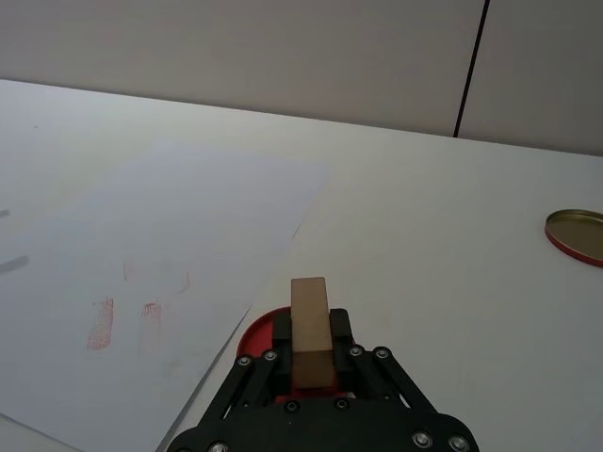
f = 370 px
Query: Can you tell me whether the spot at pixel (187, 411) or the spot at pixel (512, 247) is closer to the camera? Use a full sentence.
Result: In the depth comparison of the spot at pixel (187, 411) and the spot at pixel (512, 247), the closer one is the spot at pixel (187, 411).
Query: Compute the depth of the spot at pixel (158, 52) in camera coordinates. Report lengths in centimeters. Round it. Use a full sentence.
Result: From the look of it, the spot at pixel (158, 52) is 50 cm from the camera.
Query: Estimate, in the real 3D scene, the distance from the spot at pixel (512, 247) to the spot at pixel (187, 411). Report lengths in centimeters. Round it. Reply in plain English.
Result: Straight-line distance, the spot at pixel (512, 247) to the spot at pixel (187, 411): 25 cm.
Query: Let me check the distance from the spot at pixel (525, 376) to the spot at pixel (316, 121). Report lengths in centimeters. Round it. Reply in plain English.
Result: Straight-line distance, the spot at pixel (525, 376) to the spot at pixel (316, 121): 36 cm.
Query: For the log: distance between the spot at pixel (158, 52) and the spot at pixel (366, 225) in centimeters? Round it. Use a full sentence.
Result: In the real scene, the spot at pixel (158, 52) and the spot at pixel (366, 225) are separated by 40 cm, point to point.
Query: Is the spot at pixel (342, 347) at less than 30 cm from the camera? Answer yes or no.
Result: yes
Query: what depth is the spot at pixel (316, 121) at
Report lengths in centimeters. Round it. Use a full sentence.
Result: The camera's distance to the spot at pixel (316, 121) comes out to 47 cm.
